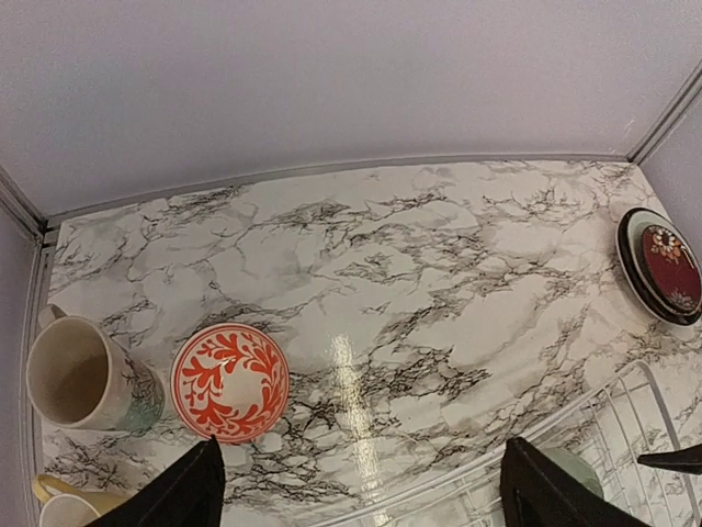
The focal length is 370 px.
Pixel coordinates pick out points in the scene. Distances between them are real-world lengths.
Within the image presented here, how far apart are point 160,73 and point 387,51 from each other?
0.861 feet

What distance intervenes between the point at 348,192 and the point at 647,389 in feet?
1.72

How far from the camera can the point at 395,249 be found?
466mm

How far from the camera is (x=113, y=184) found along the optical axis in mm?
446

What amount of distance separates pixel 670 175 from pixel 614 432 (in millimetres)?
581

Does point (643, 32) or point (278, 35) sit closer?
point (278, 35)

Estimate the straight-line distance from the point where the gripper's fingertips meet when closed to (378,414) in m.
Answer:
0.29

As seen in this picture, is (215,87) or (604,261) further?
(604,261)

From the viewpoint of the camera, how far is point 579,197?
560 mm

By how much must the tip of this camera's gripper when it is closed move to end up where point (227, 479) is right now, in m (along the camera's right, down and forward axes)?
(-0.133, 0.158, 0.227)

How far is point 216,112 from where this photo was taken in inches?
15.94

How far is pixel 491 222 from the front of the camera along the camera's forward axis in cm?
50.5

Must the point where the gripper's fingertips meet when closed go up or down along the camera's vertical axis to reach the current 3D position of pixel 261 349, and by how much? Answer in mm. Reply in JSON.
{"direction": "down", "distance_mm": 24}

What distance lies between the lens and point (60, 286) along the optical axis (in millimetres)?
388

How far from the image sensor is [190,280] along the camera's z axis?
0.42 m

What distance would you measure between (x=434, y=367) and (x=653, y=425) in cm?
35.5

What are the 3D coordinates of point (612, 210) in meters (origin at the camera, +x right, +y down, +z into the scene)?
(0.463, -0.110, 0.559)

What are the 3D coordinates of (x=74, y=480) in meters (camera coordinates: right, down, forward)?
(-0.320, 0.236, 0.286)

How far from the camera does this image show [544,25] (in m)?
0.37

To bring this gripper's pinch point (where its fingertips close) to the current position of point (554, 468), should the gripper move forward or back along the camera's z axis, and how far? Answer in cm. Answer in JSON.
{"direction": "back", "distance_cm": 2.2}

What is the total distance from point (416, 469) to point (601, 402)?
0.875 feet

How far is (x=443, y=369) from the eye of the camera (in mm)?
400

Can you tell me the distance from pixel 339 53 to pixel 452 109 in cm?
19.4

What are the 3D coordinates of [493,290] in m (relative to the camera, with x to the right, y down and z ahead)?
(0.173, 0.025, 0.454)

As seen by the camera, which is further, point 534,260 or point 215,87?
point 534,260
